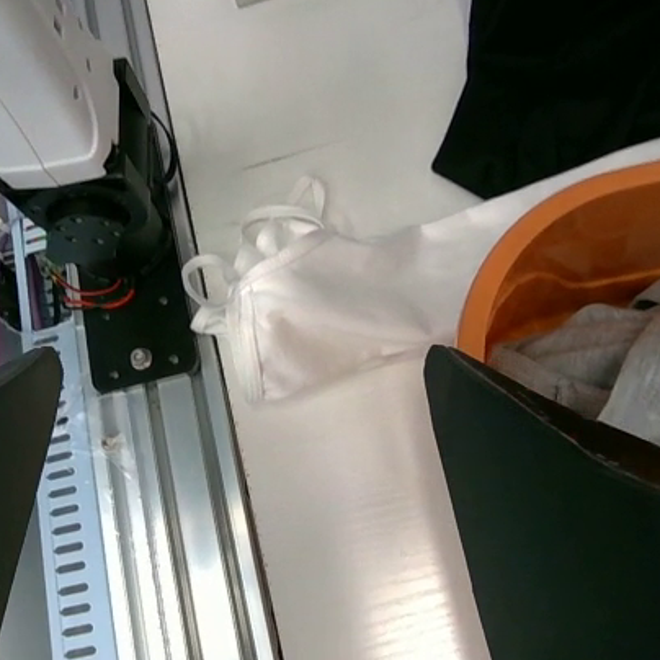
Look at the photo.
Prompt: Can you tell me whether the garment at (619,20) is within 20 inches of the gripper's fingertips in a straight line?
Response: yes

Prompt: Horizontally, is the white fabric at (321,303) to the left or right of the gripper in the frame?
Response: right

